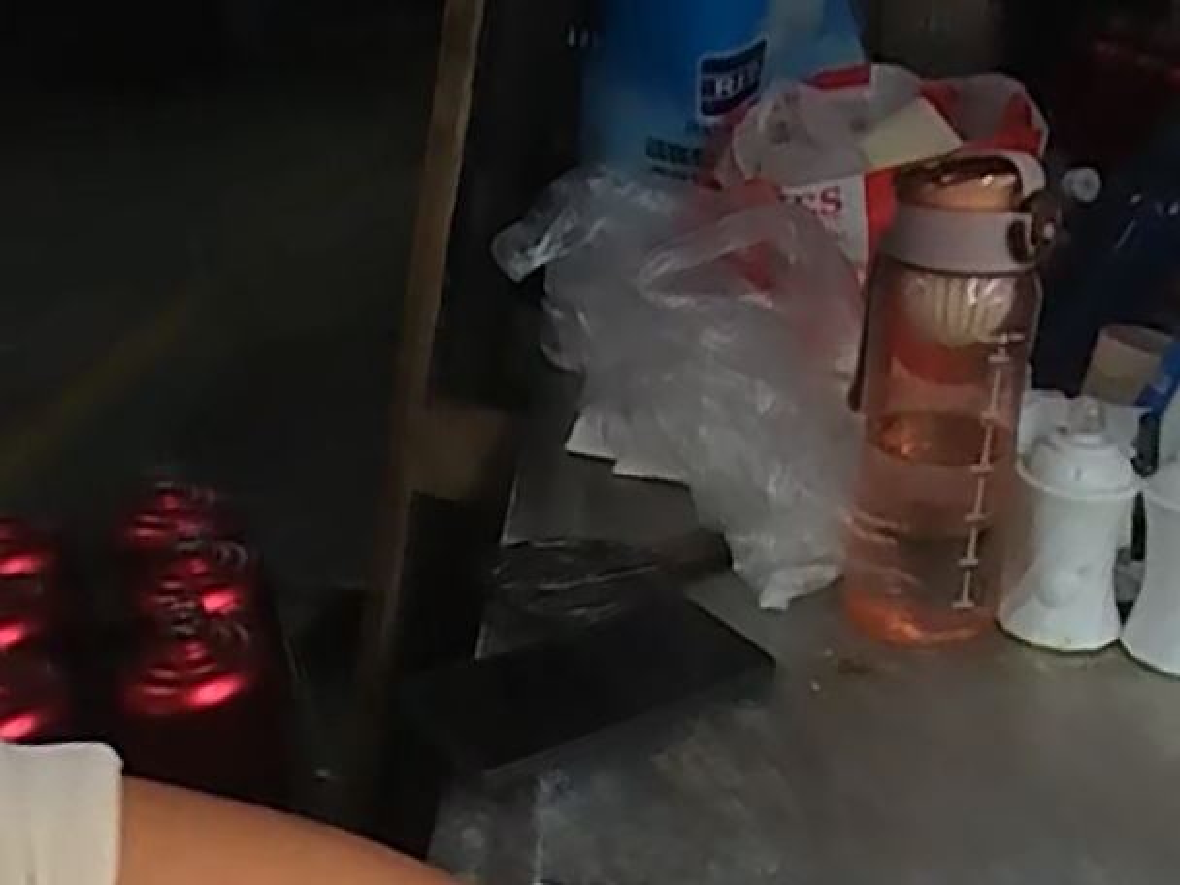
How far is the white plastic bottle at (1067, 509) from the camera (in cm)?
61.0
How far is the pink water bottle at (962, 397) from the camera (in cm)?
60.1
